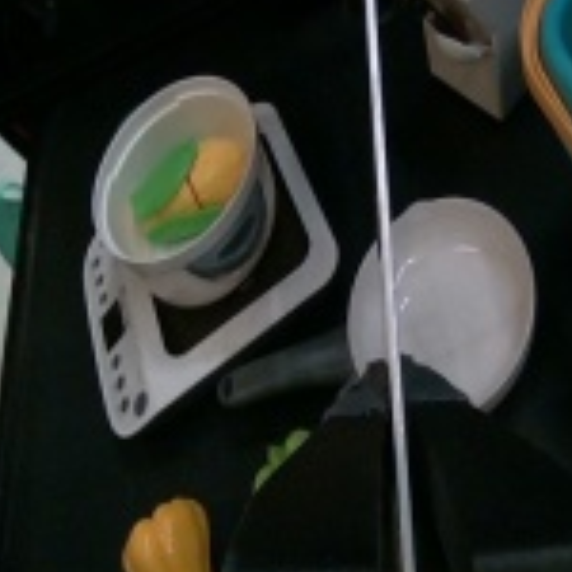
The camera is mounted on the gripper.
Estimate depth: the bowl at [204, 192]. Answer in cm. That's 41.9 centimeters.
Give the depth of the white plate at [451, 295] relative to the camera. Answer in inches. That's 14.7 inches.
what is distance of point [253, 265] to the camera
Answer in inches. 16.4 inches.
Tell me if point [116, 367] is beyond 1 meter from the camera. No
